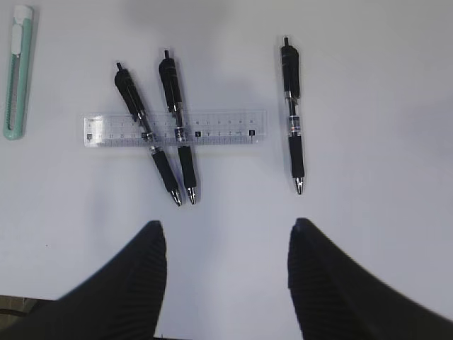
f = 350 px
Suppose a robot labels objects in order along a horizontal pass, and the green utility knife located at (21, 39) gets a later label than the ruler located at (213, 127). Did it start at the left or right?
right
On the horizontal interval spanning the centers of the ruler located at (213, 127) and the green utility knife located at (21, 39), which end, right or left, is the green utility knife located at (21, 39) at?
left
